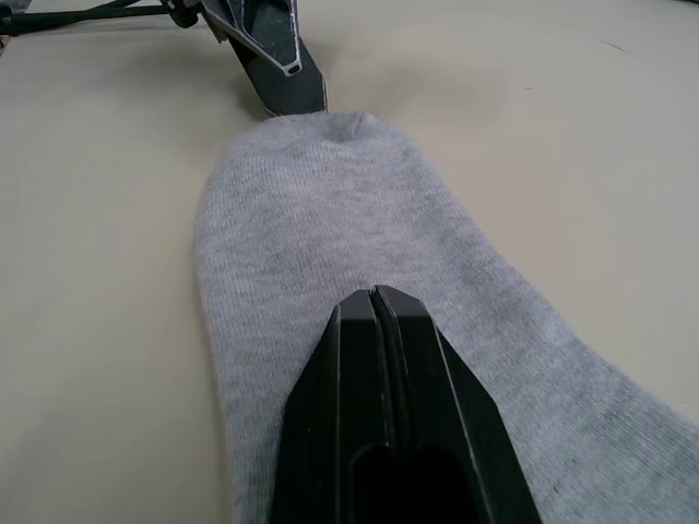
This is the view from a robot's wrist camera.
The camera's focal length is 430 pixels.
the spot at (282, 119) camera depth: 16.9 cm
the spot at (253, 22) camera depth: 15.8 cm
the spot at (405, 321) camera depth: 7.3 cm
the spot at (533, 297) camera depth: 10.1 cm
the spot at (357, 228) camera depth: 11.7 cm
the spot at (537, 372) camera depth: 8.9 cm
